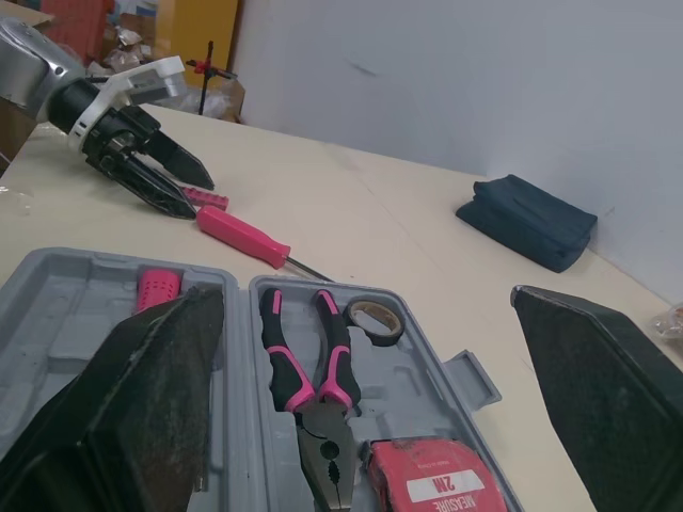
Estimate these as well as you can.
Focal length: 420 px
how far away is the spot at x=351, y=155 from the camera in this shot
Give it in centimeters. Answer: 71.6 centimeters.
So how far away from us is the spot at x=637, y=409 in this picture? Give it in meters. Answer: 0.060 meters.
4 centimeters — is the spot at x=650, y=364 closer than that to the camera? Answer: No.
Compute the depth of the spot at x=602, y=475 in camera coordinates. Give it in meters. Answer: 0.067 meters.
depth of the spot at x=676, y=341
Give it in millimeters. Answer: 455 millimeters.
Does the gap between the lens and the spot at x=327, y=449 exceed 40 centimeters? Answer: No.
